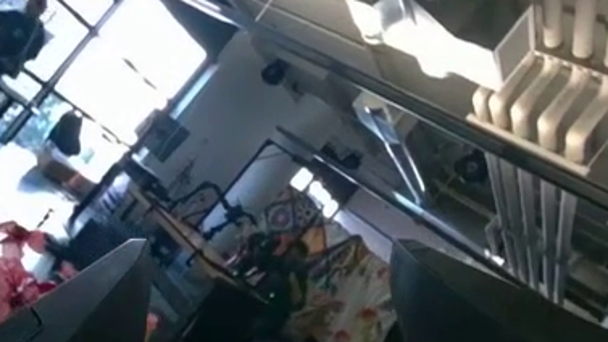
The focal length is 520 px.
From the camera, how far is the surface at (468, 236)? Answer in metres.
About 5.04 m
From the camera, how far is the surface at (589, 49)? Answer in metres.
About 2.90 m
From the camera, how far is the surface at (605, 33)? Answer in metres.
About 2.84 m
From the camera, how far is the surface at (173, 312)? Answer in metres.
About 3.29 m
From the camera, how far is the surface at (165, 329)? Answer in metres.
About 3.24 m
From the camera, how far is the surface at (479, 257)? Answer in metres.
About 5.00 m
